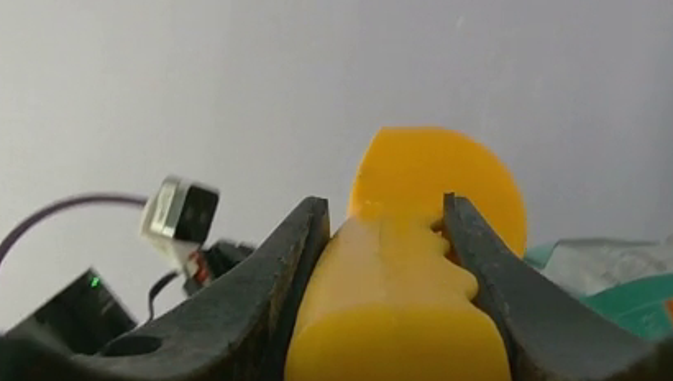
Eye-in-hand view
From where the picture was taken, the point at [480, 275] is about 99 millimetres away.
Relative to the camera, the point at [204, 79] sits at a depth of 821 millimetres.
The point at [201, 81] is more remote from the camera than the point at [123, 316] by 323 millimetres.
The depth of the point at [570, 0] is 786 millimetres.
Straight-line distance, the point at [204, 79] to the point at [33, 275]: 298 millimetres.
In this image, the depth of the point at [33, 275] is roughly 851 millimetres.
